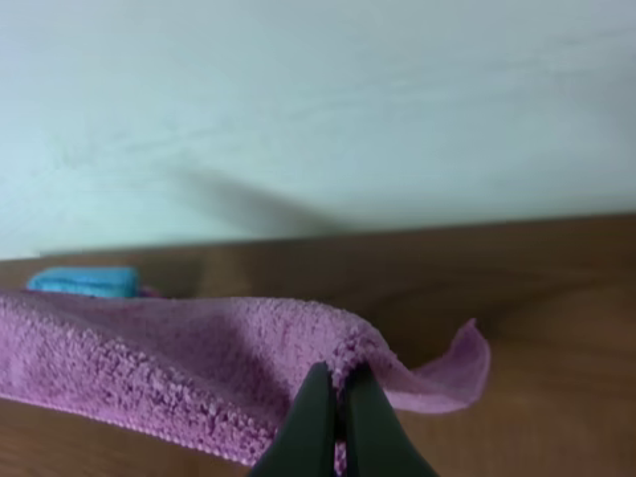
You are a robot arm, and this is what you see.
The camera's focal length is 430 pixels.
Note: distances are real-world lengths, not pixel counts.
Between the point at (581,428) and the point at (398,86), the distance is twenty-nine centimetres.
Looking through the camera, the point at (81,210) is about sixty-five centimetres away.
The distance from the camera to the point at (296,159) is forty-five centimetres.
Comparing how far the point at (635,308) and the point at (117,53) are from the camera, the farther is the point at (117,53).
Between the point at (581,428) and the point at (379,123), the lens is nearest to the point at (581,428).
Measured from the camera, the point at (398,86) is thirty-five centimetres away.
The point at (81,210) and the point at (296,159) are thirty-nine centimetres apart.
